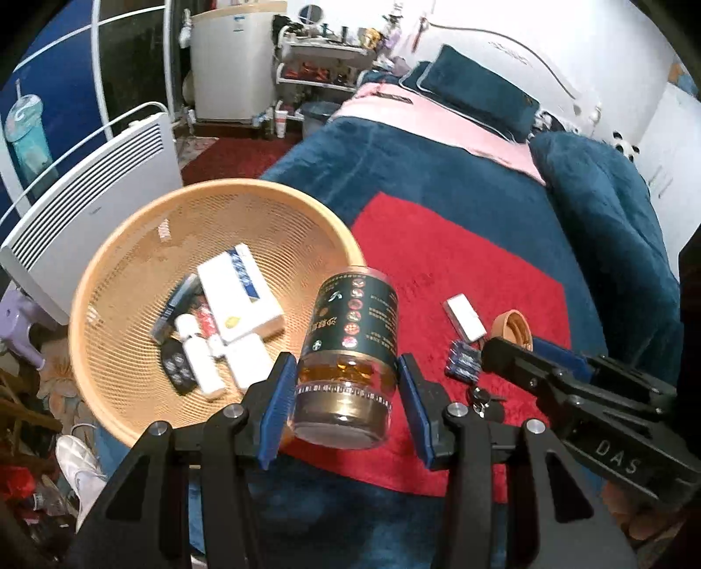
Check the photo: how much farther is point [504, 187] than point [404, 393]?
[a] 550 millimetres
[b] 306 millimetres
[a] 550 millimetres
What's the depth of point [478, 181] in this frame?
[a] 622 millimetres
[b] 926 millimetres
[a] 622 millimetres
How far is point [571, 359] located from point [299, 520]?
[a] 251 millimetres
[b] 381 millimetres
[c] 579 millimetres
[a] 251 millimetres
